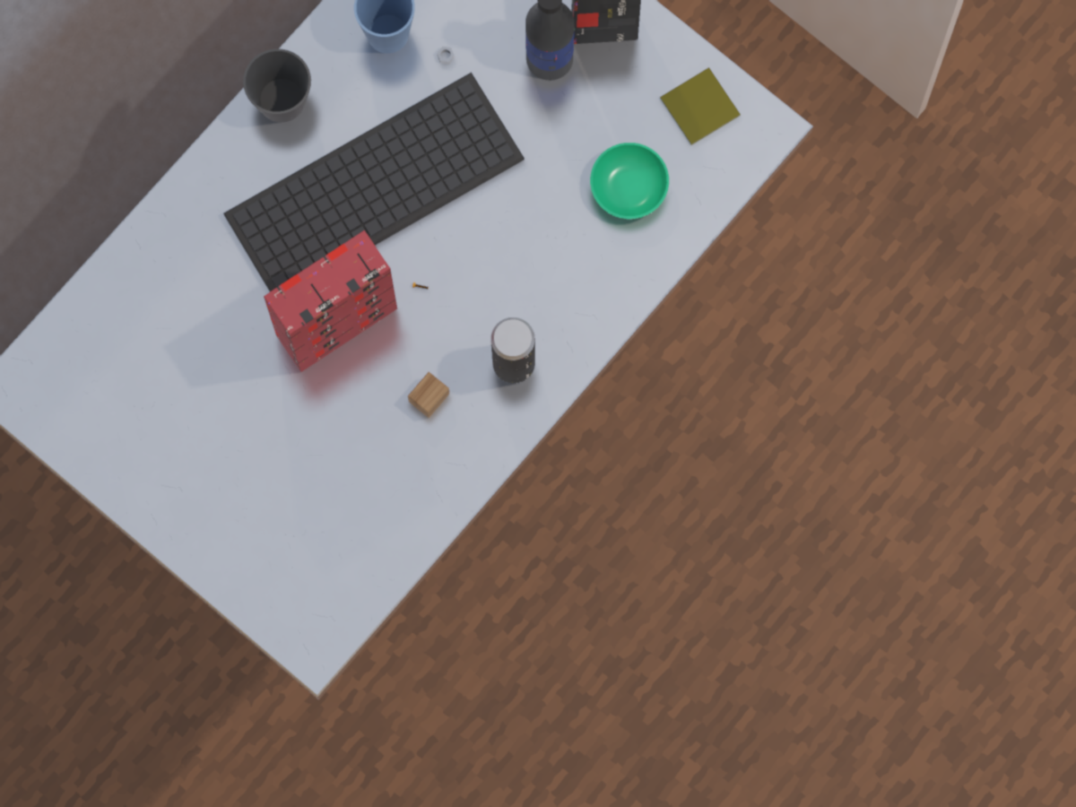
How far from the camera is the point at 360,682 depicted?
4.985 meters

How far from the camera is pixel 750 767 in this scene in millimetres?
4958

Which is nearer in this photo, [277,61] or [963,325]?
[277,61]

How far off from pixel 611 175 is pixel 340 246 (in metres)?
0.405

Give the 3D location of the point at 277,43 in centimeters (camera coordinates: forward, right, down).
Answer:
(510.5, -37.7, -52.2)

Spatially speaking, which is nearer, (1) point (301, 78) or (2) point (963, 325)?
(1) point (301, 78)

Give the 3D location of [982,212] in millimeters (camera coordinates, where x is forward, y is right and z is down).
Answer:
(5131, 647, -279)

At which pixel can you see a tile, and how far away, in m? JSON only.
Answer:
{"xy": [699, 106], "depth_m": 4.410}

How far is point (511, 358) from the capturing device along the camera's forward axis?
4212 millimetres

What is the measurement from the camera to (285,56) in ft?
14.316

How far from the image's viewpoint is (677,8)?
519.9 centimetres

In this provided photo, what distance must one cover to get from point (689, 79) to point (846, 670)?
99.9 cm

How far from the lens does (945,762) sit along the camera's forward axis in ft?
16.267

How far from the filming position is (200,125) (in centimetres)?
506.9

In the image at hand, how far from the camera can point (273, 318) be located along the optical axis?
4235 millimetres

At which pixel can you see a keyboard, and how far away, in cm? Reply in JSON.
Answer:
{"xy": [377, 181], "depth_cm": 438.2}

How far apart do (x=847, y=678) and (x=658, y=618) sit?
28.1 cm

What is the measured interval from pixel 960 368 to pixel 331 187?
1.137m
